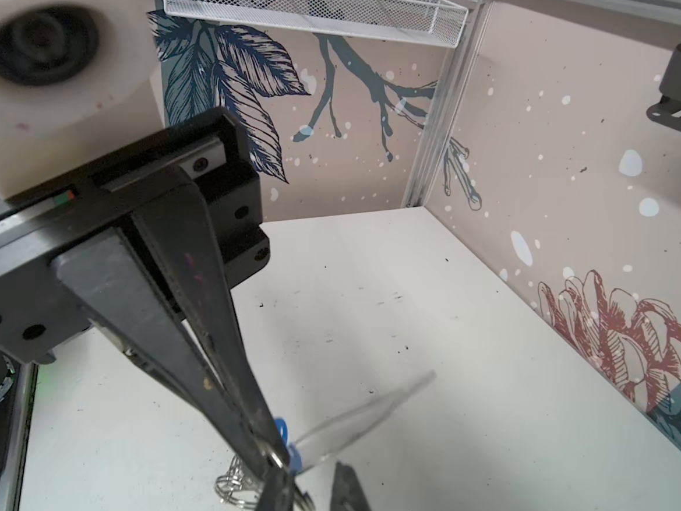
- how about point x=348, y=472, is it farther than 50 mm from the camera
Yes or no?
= yes
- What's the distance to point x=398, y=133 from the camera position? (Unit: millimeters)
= 840
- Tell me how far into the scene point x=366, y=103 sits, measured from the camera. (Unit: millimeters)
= 769
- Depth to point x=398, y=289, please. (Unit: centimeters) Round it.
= 65
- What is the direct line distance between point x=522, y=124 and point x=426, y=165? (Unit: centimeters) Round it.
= 22
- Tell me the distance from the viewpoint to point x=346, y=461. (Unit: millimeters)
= 413
